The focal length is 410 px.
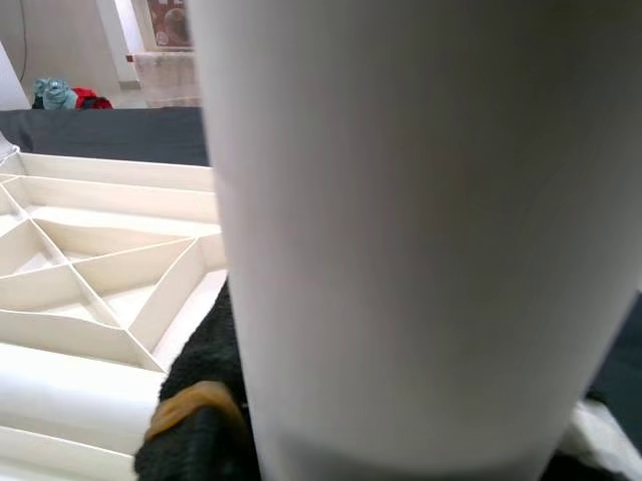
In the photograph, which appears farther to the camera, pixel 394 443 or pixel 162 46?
pixel 162 46

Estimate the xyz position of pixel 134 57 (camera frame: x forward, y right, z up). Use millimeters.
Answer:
(958, -441, 422)

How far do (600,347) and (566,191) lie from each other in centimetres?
3.2

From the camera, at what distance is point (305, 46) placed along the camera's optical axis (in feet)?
0.135

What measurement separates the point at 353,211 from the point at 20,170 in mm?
447

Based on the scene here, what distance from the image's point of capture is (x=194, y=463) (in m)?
0.062

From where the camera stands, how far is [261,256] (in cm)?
5.5

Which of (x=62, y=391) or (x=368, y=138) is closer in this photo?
(x=368, y=138)

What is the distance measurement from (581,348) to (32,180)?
1.430 feet

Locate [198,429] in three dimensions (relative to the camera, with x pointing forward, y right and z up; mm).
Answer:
(64, -20, -31)

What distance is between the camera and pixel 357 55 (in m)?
0.041

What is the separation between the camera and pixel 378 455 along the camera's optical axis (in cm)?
6.4

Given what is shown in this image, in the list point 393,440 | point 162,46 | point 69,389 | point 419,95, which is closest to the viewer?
point 419,95

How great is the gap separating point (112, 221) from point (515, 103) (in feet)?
1.169

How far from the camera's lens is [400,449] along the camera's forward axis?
0.206ft

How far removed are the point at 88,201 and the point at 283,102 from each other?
37.4 cm

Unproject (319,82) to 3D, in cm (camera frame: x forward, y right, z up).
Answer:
(4.2, 0.0, 1.6)

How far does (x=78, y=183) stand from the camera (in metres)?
0.357

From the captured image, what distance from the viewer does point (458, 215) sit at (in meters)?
0.046

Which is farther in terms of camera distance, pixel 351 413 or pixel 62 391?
pixel 62 391

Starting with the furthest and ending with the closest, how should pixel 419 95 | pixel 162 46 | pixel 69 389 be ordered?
pixel 162 46 → pixel 69 389 → pixel 419 95

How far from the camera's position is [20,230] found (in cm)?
29.1

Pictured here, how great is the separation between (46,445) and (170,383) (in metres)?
0.146
